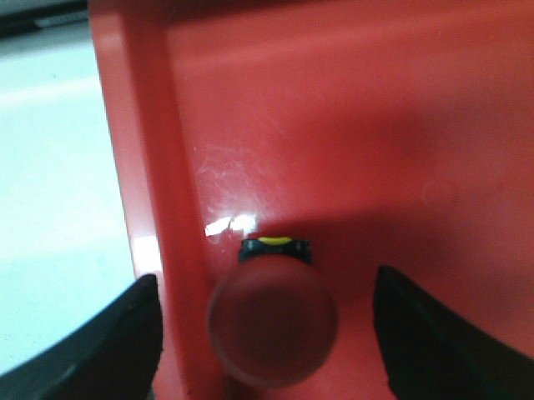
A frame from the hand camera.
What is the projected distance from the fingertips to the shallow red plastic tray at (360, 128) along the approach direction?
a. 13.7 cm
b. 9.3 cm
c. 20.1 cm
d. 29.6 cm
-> b
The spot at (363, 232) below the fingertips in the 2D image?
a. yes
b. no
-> b
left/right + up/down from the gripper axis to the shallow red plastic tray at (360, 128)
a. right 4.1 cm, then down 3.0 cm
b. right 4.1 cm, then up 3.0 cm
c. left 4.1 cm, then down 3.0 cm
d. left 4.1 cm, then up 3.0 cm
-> b
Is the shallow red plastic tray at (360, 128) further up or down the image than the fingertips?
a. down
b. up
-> b
